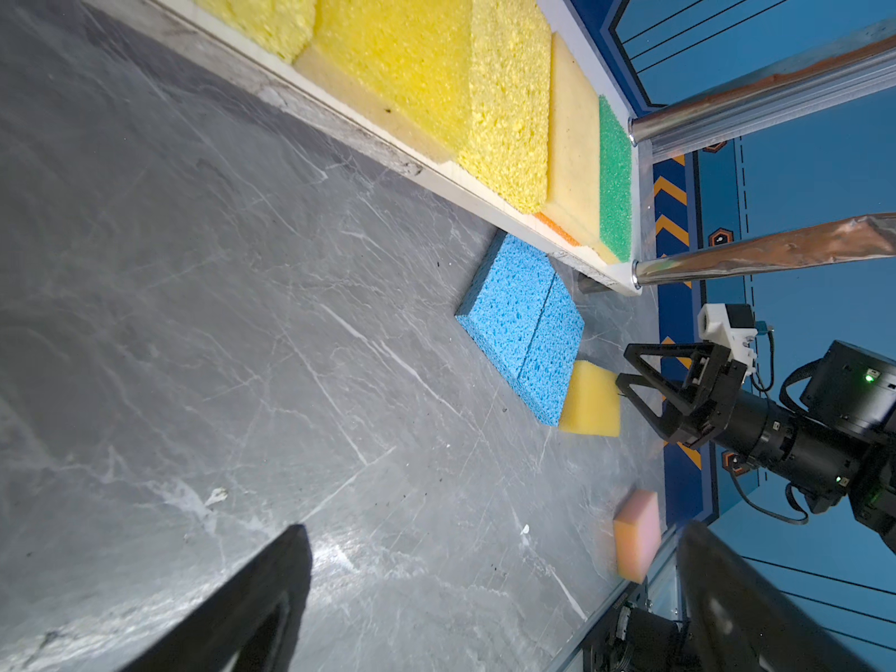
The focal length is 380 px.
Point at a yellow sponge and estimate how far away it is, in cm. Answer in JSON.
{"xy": [589, 409], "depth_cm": 39.8}
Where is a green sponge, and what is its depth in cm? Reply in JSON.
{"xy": [616, 150], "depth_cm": 32.8}
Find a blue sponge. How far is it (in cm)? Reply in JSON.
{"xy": [500, 309], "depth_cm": 29.8}
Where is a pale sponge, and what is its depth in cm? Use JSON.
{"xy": [638, 535], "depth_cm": 48.4}
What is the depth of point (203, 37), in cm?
11.1
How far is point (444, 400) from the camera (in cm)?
26.6
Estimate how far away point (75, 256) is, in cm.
13.1
